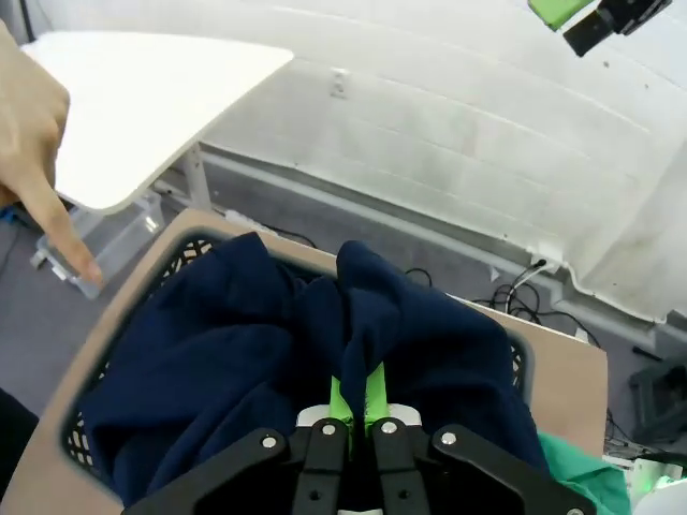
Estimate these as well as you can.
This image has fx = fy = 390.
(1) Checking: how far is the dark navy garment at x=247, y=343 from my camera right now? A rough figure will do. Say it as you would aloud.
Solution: One hundred forty-eight millimetres.
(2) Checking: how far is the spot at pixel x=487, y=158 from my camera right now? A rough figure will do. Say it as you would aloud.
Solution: One thousand three hundred thirty-five millimetres.
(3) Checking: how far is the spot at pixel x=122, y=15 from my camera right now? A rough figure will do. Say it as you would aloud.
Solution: One thousand three hundred eighty millimetres.
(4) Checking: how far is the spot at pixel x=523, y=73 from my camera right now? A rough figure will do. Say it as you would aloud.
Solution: One thousand forty-six millimetres.
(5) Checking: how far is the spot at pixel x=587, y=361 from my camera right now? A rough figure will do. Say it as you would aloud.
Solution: Four hundred five millimetres.
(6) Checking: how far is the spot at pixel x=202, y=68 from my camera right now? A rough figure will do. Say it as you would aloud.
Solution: Seven hundred forty-seven millimetres.
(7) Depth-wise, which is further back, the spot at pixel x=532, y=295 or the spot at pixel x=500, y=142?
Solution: The spot at pixel x=532, y=295.
